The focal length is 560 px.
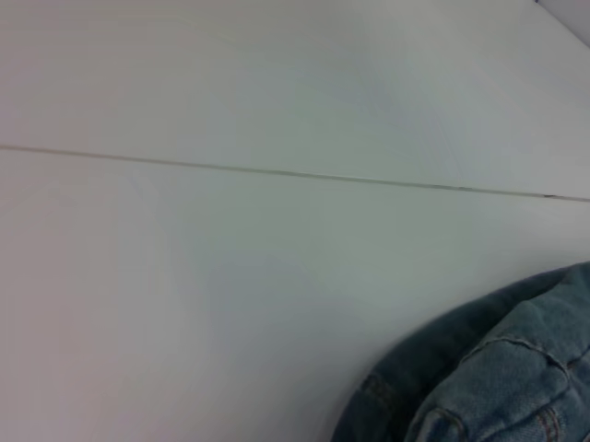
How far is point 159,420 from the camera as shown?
242 millimetres

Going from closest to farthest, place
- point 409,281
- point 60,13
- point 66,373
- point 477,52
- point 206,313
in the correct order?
1. point 66,373
2. point 206,313
3. point 409,281
4. point 60,13
5. point 477,52

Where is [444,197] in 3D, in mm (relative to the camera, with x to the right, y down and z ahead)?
(127, -22, 458)

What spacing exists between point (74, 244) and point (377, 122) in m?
0.309

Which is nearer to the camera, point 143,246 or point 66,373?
point 66,373

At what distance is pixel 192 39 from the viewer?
48.9cm

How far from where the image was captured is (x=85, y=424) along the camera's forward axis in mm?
230

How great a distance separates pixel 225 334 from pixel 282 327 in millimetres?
33

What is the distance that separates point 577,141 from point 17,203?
610mm

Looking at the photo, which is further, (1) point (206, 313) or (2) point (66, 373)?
(1) point (206, 313)

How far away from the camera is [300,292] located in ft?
1.060

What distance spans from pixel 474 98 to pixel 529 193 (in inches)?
6.43

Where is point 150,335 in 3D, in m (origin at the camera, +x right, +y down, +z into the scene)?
(-0.066, 0.053, 0.268)

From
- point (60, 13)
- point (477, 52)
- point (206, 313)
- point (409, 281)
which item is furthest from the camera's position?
point (477, 52)

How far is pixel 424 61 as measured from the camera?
2.171 ft

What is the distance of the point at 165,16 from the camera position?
0.500 m

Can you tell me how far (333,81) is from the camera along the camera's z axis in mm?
535

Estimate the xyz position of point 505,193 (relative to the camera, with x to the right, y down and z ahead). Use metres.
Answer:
(0.193, -0.027, 0.503)

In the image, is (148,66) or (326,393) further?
(148,66)

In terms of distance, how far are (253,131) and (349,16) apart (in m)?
0.325

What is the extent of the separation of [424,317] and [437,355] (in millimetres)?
51

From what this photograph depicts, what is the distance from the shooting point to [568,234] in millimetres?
492

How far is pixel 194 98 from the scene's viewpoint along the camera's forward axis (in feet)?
1.396
